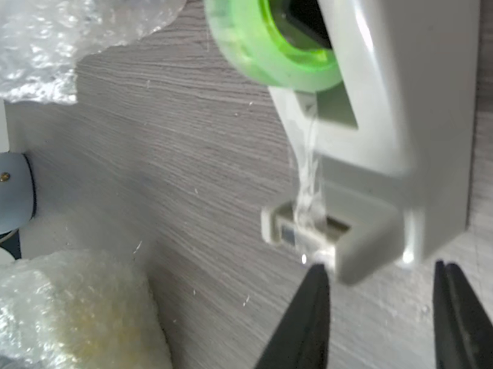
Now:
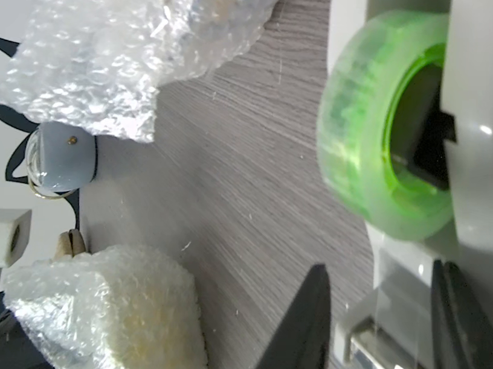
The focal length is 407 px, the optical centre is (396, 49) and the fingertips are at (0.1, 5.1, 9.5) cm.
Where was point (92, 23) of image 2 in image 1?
out of view
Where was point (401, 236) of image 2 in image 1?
[299, 87]
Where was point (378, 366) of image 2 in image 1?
[300, 230]
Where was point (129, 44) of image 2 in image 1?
[40, 5]
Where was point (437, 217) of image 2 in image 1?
[327, 72]
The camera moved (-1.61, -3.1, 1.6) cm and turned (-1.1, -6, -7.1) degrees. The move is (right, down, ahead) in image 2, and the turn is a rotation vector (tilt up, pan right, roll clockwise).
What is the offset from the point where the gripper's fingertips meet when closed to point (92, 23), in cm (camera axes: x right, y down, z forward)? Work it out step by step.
Same point in image 1: out of view, so can't triangulate
Estimated depth: about 15.0 cm
Right of the camera = (x - centre x) * depth / focal length = (92 - 396) * 15.0 / 407 = -11.2 cm
Down from the camera = (y - centre y) * depth / focal length = (23 - 49) * 15.0 / 407 = -1.0 cm
Offset = (right, down, depth) - fingertips = (-11.2, -1.0, 15.0) - (0.1, 5.1, 9.5) = (-11.3, -6.1, 5.5) cm
If I closed now, would that point be between the fingertips? no
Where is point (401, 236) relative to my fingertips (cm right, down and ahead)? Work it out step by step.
Same point in image 1: (299, 87)
Lens distortion: small
Corrected for the turn = (299, 87) rotated by (1.1, 6, 7.1) degrees = (340, 69)
Parallax in y = 69 - 236 = -167 px
Pixels from centre = 69 - 49 = 20 px
Depth = (focal length * move down - pixels from centre * move ahead) / parallax = (407 * (-3.1) - 20 * 1.6) / (-167) = (-1261.7 - 32) / (-167) = -1293.7 / (-167) = 7.7 cm
Right of the camera: about 0.1 cm
Down from the camera: about 3.3 cm
Offset = (right, down, depth) - fingertips = (0.1, 3.3, 7.7) - (0.1, 5.1, 9.5) = (0.0, -1.8, -1.8) cm
If I closed now, would that point be between the fingertips? no
